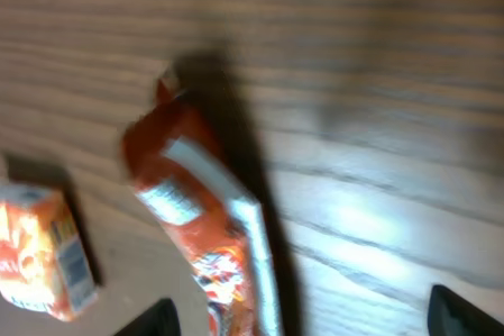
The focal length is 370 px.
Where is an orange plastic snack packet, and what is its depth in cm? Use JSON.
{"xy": [18, 216], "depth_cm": 17.7}
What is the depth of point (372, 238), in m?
0.136
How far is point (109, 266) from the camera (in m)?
0.209
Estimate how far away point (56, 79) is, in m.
0.160
